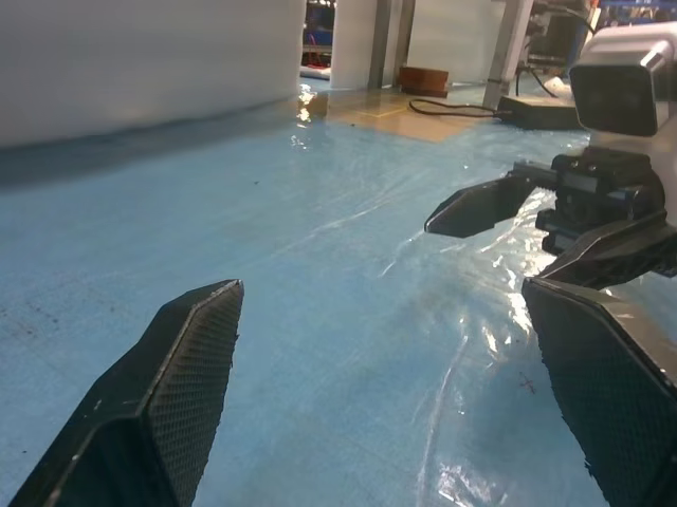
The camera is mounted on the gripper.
Query: How much distance separates the camera from the surface at x=97, y=399? (Unit: cm) Digits only.
Result: 6.1
Query: Estimate the camera's range to the surface at x=281, y=431. (Unit: cm) Digits only.
Result: 17.9
Query: Give the depth of the surface at x=336, y=162 relative to the camera. (Unit: cm) Digits only.
Result: 53.3
Query: Let me know whether the surface at x=57, y=349 is farther from the camera than 40 cm. True or false?
Result: false
Query: Guess how far the surface at x=136, y=476 is from the lens. (Unit: cm) Digits only.
Result: 6.0
Query: Quick one: the surface at x=56, y=292 or the surface at x=416, y=482, which is farther out from the camera?
Result: surface at x=56, y=292
